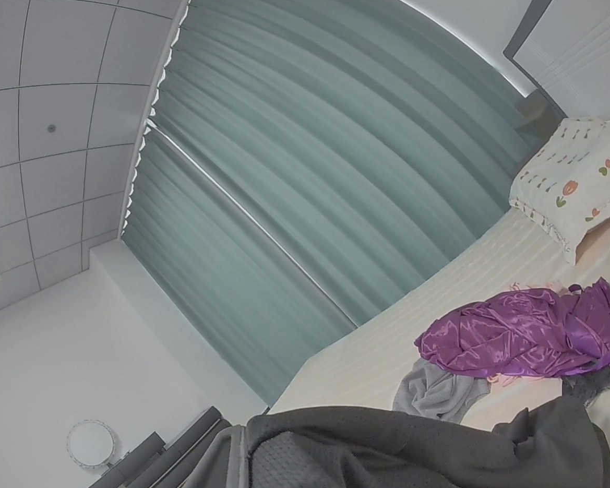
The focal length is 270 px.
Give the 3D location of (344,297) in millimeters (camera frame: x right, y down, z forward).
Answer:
(289, 375, 1924)

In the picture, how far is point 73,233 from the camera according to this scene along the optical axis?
7.434 feet

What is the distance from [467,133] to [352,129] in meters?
0.63

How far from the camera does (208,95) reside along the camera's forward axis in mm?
1886

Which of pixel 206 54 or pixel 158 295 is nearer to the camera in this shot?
pixel 206 54

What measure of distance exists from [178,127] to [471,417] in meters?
2.54

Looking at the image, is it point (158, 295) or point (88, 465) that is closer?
point (88, 465)

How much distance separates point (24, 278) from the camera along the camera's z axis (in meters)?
1.91

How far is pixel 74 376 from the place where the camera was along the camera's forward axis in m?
1.93

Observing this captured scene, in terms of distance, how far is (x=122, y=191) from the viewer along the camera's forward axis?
2.58 metres

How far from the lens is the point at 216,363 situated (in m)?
2.71

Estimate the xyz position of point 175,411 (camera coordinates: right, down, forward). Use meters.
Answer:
(-1.351, 1.796, 2.324)

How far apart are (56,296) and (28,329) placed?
0.53 m

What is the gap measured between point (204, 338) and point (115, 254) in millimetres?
1561

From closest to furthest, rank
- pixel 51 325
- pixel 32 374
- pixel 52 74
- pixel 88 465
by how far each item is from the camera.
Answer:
pixel 52 74, pixel 88 465, pixel 32 374, pixel 51 325

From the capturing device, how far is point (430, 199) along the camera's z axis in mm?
1519

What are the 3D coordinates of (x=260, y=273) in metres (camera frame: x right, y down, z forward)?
(-0.358, 0.236, 2.187)

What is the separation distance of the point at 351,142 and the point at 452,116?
0.58 meters

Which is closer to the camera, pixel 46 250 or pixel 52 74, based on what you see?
pixel 52 74

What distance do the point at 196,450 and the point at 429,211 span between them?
277.0 centimetres

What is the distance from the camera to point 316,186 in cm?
178.4

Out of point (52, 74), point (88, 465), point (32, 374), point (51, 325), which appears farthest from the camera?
point (51, 325)

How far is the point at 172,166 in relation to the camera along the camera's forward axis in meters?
2.25
